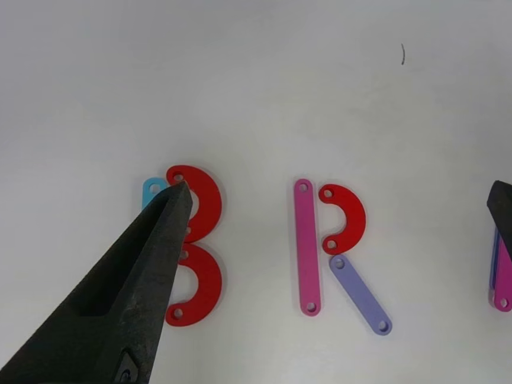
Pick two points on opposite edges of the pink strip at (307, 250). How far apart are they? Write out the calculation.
Physical size ≈ 12.9 cm
Edge pixels: (303, 179), (311, 315)
Size in the image = √((311 - 303)² + (315 - 179)²) = 136 px
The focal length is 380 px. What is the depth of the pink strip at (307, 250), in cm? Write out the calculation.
Distance = focal length · physical size / size in the image = 380 · 12.9 / 136 = 36.0 cm
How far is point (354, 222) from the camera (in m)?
0.38
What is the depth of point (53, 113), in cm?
35.0
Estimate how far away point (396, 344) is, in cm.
36.0
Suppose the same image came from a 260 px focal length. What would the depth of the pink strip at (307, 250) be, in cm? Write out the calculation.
Distance = focal length · physical size / size in the image = 260 · 12.9 / 136 = 24.7 cm
